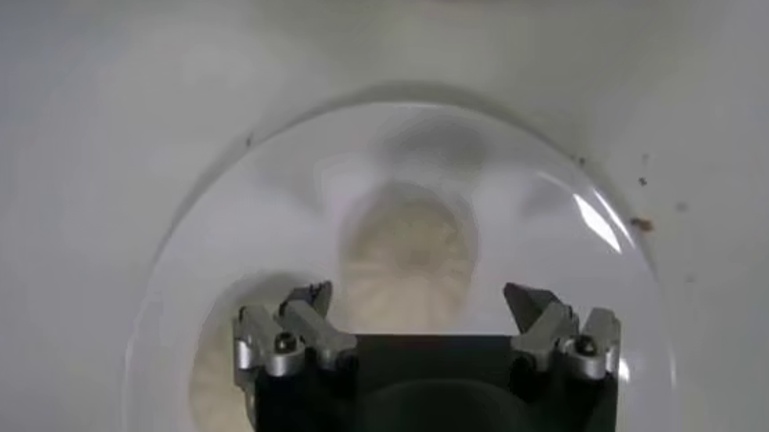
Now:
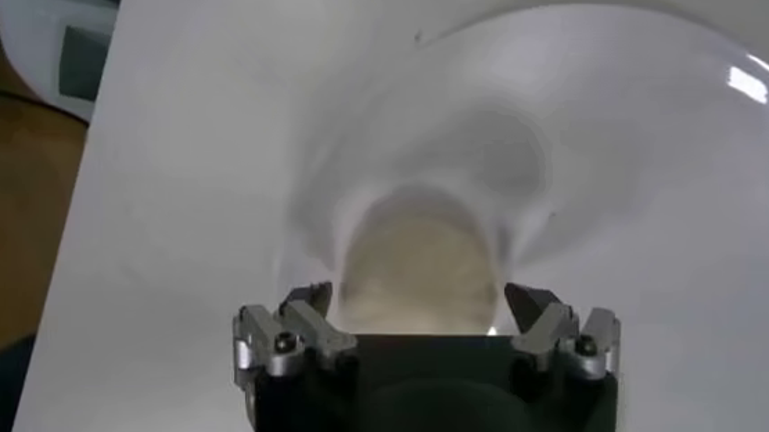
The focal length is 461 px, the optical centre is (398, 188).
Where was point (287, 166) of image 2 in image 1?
[137, 275]
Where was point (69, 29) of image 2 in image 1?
out of view
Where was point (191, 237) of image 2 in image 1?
[45, 359]
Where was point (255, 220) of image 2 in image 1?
[110, 331]
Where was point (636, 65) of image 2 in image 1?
[430, 147]
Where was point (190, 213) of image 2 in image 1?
[42, 336]
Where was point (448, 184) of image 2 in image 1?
[287, 270]
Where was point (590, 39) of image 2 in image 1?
[388, 130]
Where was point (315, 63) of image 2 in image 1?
[155, 176]
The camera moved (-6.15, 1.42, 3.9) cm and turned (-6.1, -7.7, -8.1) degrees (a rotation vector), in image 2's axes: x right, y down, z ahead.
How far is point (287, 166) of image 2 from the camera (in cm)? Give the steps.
In image 1: (137, 275)
Lens distortion: small
Corrected for the turn = (137, 275) rotated by (6.1, 7.7, 8.1) degrees = (210, 191)
Shift in x = 210 - 287 = -77 px
Pixels from centre = 210 - 398 = -188 px
Depth = (focal length · move right - pixels from centre · move ahead) / shift = (461 · (-6.15) - (-188) · 3.9) / (-77) = (-2835.15 - (-733.2)) / (-77) = -2101.95 / (-77) = 27.3 cm
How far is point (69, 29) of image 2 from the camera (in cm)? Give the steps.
In image 1: out of view, so can't triangulate
Estimated depth ≈ 81.8 cm
